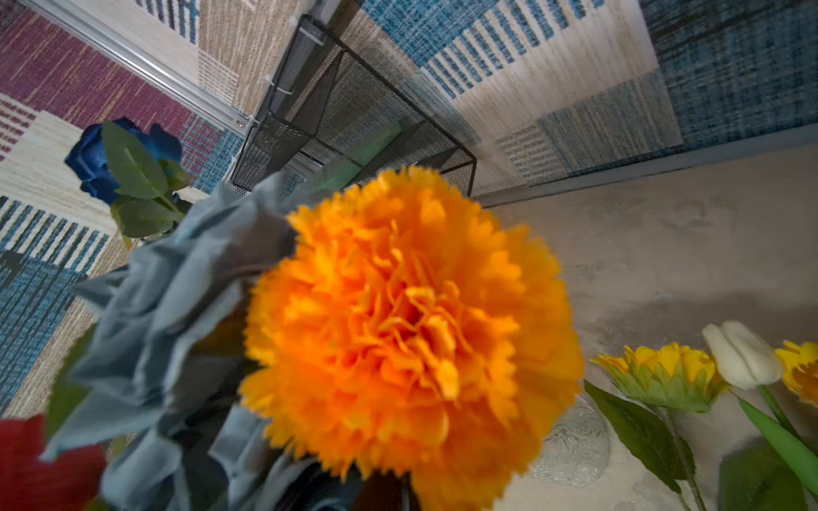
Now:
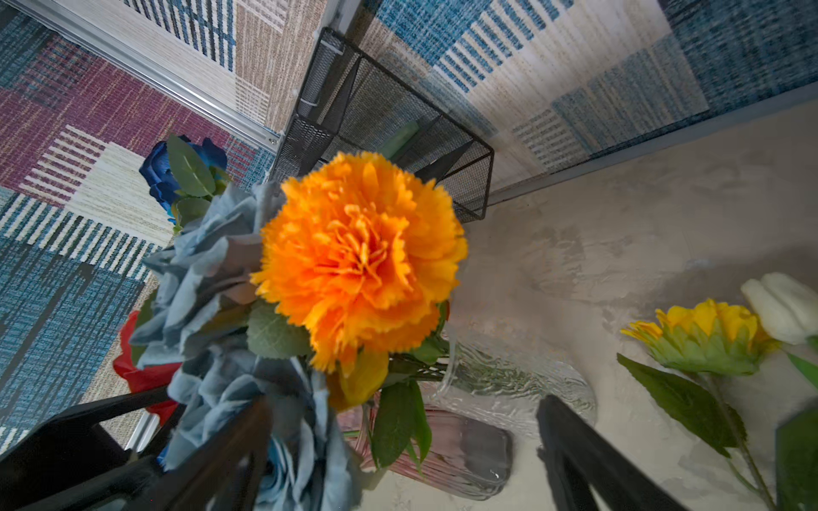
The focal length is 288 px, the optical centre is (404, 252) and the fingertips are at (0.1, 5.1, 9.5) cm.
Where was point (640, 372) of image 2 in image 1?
[604, 401]
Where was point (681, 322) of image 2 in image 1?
[647, 361]
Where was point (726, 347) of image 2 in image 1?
[685, 389]
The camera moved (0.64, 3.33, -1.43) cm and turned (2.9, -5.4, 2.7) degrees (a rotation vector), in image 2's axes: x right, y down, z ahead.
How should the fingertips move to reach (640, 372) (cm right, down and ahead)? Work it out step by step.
In image 1: (604, 401)
Lens distortion: small
Without the rotation = (604, 401) rotated by (-2.9, 5.4, -2.7) degrees = (662, 421)
Disparity in y = 421 - 372 = 49 px
Pixels from centre = 421 - 252 = 169 px
Depth = (focal length * move down - pixels from centre * move ahead) / disparity = (288 * 3.33 - 169 * (-1.43)) / 49 = (959.04 - (-241.67)) / 49 = 1200.71 / 49 = 24.5 cm
Right of the camera: about 20.1 cm
Down from the camera: about 9.6 cm
From the fingertips = (right, down, depth) - fingertips = (20.1, 9.6, 24.5) - (0.1, 5.1, 9.5) = (20.0, 4.5, 15.0) cm
Would the fingertips close on that exact spot? no
